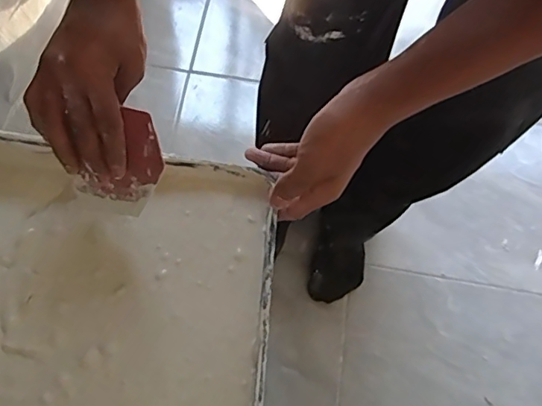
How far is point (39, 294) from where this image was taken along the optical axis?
408mm

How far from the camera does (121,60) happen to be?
1.244ft

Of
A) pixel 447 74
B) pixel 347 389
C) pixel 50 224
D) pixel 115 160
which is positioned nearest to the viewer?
pixel 447 74

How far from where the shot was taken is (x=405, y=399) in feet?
2.869

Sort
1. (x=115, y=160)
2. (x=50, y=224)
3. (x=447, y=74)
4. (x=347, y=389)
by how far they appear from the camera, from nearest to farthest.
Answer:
(x=447, y=74), (x=115, y=160), (x=50, y=224), (x=347, y=389)

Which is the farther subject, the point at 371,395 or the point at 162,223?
the point at 371,395

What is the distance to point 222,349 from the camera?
40.6 centimetres

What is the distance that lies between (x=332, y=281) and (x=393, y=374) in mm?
188

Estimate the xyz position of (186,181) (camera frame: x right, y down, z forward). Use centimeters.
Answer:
(-8.0, -2.0, 45.8)

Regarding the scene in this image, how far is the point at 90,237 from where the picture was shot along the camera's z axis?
435 millimetres

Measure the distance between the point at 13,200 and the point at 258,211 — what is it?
0.766 feet

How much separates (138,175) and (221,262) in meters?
0.106

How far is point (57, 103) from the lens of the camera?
37.5cm

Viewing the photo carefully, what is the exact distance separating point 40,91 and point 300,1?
0.315 meters

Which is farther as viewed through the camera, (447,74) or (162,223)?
(162,223)

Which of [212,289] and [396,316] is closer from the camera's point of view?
[212,289]

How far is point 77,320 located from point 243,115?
767mm

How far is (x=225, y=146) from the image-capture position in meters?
1.086

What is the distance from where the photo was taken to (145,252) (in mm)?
436

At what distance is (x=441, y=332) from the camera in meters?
0.930

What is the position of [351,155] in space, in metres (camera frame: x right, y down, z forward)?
(0.060, -0.037, 0.396)

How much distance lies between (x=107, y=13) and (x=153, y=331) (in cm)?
25.6

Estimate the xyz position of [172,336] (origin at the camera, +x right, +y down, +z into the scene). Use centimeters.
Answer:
(-8.4, 11.2, 40.7)
